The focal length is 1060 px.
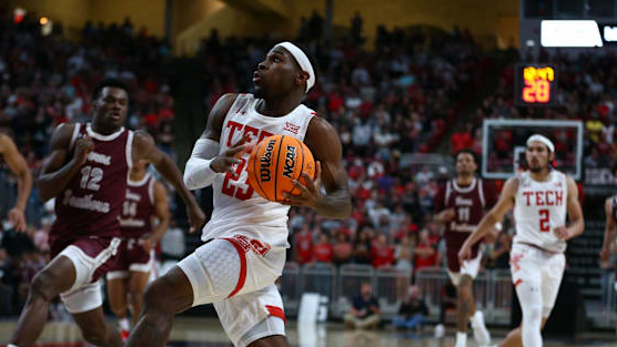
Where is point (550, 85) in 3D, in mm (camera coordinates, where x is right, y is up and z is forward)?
(3917, 1417, 17233)

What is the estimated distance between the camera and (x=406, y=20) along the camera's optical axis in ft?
123

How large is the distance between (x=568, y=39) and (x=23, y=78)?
14239mm

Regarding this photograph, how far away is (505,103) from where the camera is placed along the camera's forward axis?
25.6 m

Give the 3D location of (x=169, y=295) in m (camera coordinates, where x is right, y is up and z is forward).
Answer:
(-0.68, -0.59, 5.15)

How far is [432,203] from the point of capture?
840 inches

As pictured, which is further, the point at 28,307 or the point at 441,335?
the point at 441,335

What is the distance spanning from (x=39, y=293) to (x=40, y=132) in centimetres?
1776

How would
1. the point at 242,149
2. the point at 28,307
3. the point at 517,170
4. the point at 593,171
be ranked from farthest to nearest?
the point at 593,171
the point at 517,170
the point at 28,307
the point at 242,149

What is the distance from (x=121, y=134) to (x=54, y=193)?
2.43 ft

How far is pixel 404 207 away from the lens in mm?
21609

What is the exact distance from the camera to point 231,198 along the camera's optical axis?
547 cm

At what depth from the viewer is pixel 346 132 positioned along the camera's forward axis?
25.1 metres

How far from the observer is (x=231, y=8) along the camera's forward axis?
127ft

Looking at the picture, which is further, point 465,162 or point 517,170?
point 517,170

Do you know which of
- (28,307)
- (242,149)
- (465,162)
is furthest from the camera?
(465,162)

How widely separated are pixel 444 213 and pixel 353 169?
9.98 metres

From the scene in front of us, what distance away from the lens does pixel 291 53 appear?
18.4ft

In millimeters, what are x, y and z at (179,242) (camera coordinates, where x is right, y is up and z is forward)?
(-2418, -1287, 19801)

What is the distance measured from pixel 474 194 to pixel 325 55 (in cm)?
1747

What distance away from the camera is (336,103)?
88.0 ft

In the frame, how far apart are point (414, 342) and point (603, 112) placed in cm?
1058

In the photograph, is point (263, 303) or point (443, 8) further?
point (443, 8)
